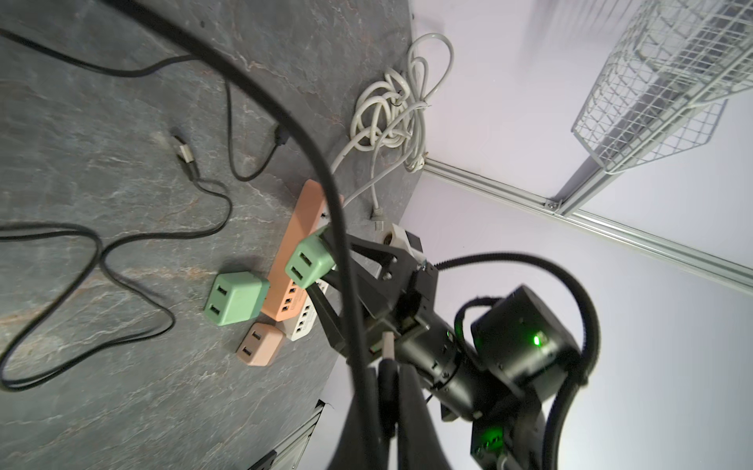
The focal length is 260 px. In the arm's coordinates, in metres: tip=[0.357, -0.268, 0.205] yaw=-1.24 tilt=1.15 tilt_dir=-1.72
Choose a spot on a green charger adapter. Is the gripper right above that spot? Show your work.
Green charger adapter: pixel (308, 263)
Going straight down, the gripper lands at: (82, 206)
Error right in the picture ~ 0.055 m
Error up in the picture ~ -0.068 m
Picture right, in the arm's axes = (cos(yaw), sin(yaw)) = (cos(-1.24), sin(-1.24)) = (0.325, -0.946)
Picture up, in the arm's axes = (-sin(yaw), cos(yaw)) = (0.946, 0.325)
Move = error right * picture right + error up * picture up = 0.055 * (0.325, -0.946) + (-0.068) * (0.946, 0.325) = (-0.046, -0.074) m
Goal = tip + move = (0.357, -0.268) + (-0.046, -0.074) = (0.311, -0.342) m
Distance to move = sqrt((-0.046)**2 + (-0.074)**2) = 0.087 m
Lined up (within 0.02 m)? 0.087 >= 0.02, so no
